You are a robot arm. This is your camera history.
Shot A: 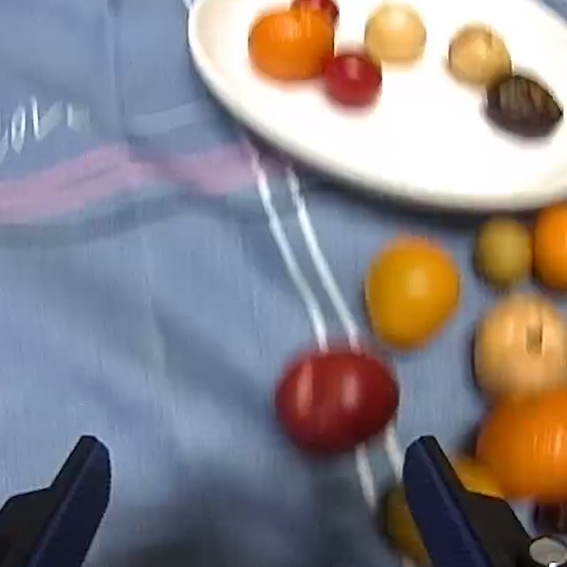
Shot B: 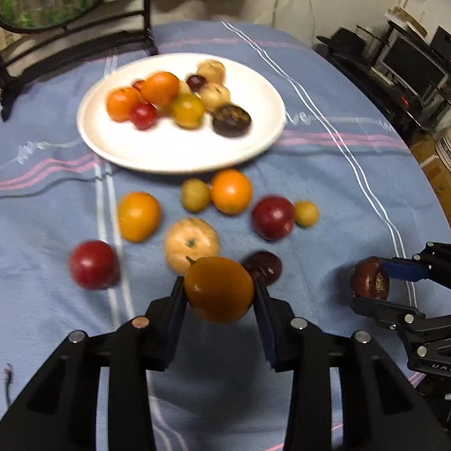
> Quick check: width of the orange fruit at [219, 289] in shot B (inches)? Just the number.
1.4
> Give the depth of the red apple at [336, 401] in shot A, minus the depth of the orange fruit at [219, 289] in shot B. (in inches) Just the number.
2.7
